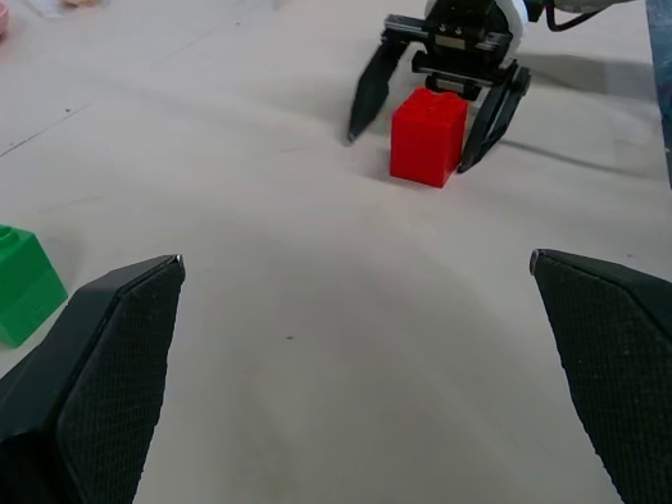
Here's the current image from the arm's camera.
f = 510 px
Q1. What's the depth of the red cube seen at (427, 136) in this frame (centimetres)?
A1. Roughly 25.5 centimetres from the viewpoint.

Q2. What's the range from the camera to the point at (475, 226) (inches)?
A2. 9.7 inches or so.

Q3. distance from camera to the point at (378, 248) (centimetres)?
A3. 23.7 centimetres, roughly.

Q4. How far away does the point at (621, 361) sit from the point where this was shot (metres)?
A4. Its depth is about 0.076 metres.

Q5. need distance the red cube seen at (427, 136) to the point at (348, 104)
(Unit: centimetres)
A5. The distance is about 11.0 centimetres.

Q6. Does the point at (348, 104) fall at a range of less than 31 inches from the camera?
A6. Yep

